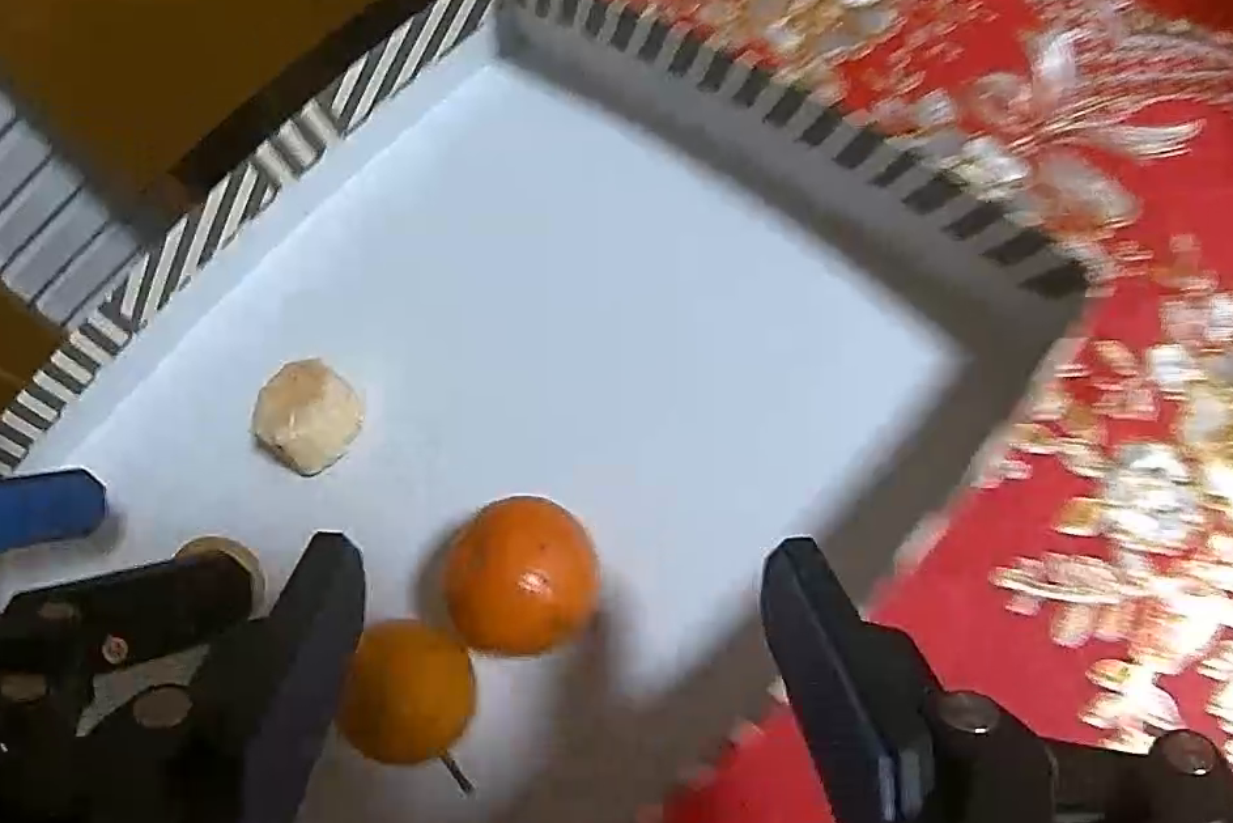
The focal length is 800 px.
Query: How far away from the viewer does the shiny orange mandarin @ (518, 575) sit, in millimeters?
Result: Looks like 158 mm.
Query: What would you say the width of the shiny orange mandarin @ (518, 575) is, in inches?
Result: Close to 1.3 in.
